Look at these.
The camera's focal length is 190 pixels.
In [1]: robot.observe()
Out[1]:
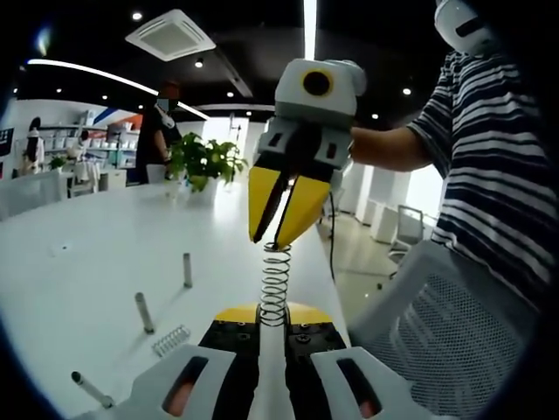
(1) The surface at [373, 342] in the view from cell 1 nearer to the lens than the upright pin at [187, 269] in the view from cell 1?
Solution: Yes.
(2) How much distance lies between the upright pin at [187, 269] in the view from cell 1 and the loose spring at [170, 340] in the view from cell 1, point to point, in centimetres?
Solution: 11.7 cm.
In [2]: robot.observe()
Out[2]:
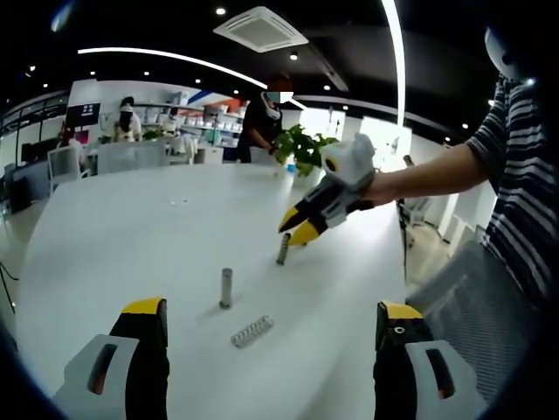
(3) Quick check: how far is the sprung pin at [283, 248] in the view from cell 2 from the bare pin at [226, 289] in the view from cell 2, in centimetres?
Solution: 13.2 cm.
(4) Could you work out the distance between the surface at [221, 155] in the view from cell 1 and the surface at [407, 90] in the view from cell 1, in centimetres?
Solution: 354.9 cm.
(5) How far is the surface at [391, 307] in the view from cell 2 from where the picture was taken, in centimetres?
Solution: 8.6 cm.
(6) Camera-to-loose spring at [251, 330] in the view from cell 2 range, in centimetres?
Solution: 17.8 cm.
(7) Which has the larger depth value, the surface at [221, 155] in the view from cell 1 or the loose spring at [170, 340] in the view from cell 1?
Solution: The surface at [221, 155] in the view from cell 1.
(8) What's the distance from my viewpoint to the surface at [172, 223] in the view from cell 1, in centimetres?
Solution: 50.6 cm.
